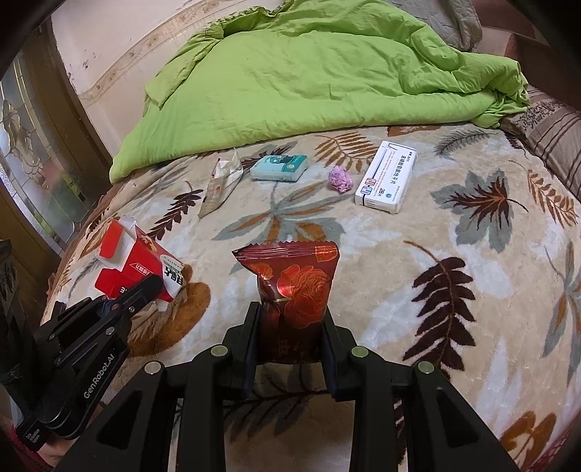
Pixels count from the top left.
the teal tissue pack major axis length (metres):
0.081
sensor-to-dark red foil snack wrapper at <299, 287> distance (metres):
0.092
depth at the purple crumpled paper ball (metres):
0.255
